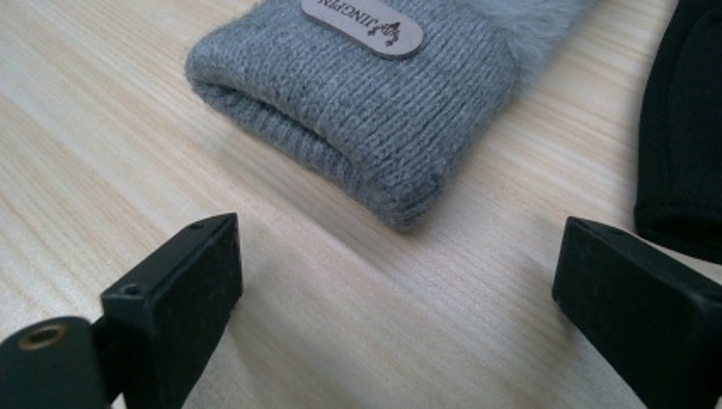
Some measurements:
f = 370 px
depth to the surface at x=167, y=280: 6 centimeters
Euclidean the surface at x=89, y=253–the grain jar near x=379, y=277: no grain jar in view
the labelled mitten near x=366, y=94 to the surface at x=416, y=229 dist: 4 centimeters
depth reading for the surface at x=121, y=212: 11 centimeters
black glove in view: yes
